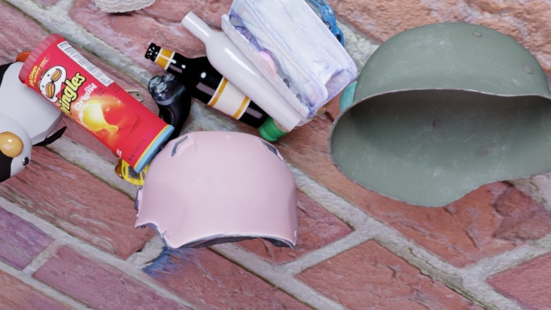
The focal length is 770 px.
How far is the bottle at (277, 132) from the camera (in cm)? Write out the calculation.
Edge pixels: (268, 141), (325, 106)
Physical size across the view ≈ 9.1 cm
Size in the image = √((325 - 268)² + (141 - 106)²) = 67 px
Distance from the camera = focal length · physical size / size in the image = 770 · 9.1 / 67 = 104.6 cm
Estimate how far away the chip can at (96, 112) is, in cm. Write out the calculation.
Edge pixels: (32, 50), (158, 150)
Physical size across the view ≈ 22.5 cm
Size in the image = √((158 - 32)² + (150 - 50)²) = 161 px
Distance from the camera = focal length · physical size / size in the image = 770 · 22.5 / 161 = 107.6 cm
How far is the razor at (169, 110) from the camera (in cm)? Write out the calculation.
Edge pixels: (154, 76), (178, 135)
Physical size across the view ≈ 9.3 cm
Size in the image = √((178 - 154)² + (135 - 76)²) = 64 px
Distance from the camera = focal length · physical size / size in the image = 770 · 9.3 / 64 = 111.9 cm
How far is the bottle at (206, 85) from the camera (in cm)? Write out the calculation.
Edge pixels: (154, 43), (254, 127)
Physical size across the view ≈ 17.6 cm
Size in the image = √((254 - 154)² + (127 - 43)²) = 131 px
Distance from the camera = focal length · physical size / size in the image = 770 · 17.6 / 131 = 103.5 cm
